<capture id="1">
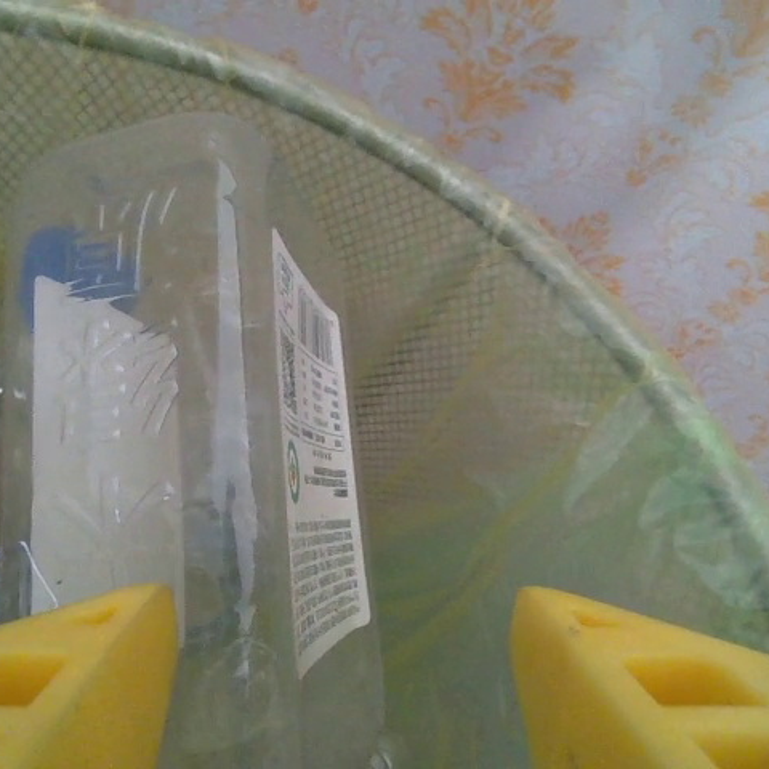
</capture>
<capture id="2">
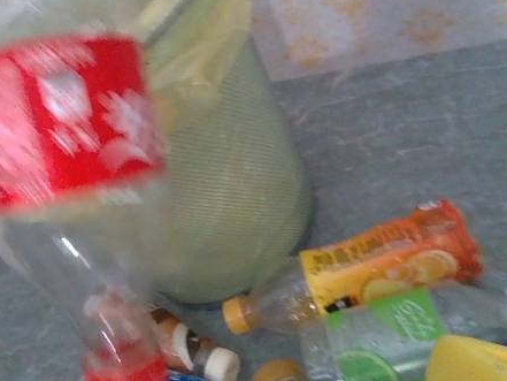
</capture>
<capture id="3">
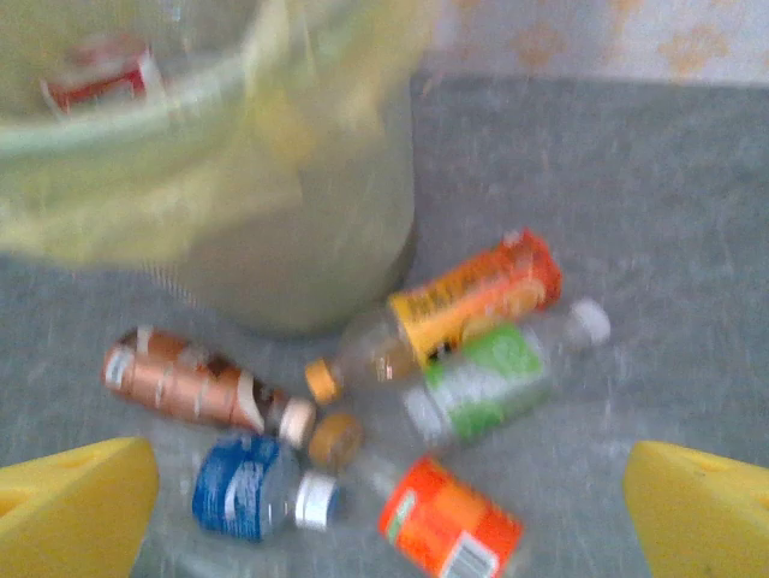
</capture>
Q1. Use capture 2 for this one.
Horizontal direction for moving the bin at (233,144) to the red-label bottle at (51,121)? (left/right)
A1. left

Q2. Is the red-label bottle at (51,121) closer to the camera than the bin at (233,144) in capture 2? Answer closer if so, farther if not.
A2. closer

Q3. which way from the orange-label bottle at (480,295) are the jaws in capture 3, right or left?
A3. left

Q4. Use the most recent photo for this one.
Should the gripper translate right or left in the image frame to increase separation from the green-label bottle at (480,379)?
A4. left

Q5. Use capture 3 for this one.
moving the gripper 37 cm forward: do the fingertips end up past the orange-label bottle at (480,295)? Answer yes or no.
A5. yes

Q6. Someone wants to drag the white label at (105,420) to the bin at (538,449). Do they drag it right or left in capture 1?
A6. right

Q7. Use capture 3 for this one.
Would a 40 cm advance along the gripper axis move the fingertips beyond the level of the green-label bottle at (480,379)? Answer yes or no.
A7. yes

